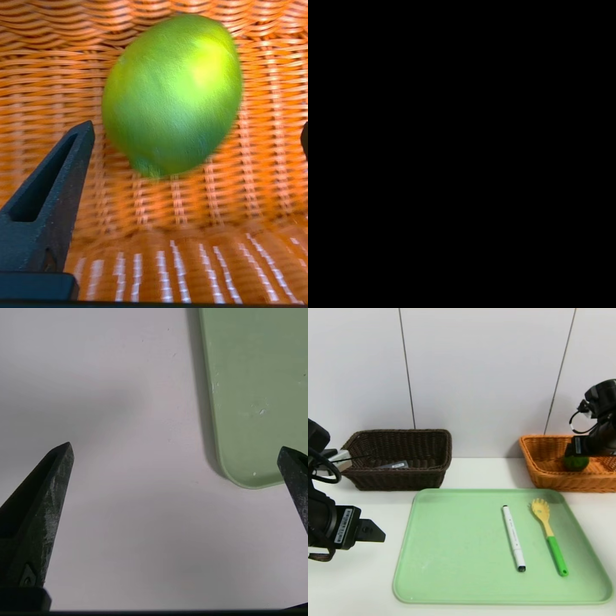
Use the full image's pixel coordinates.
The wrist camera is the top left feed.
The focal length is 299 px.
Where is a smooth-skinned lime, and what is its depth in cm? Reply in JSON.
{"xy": [173, 94], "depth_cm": 14.1}
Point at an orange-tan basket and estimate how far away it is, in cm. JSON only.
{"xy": [12, 92], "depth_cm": 18.4}
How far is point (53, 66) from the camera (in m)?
0.188
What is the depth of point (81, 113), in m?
0.188
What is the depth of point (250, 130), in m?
0.199
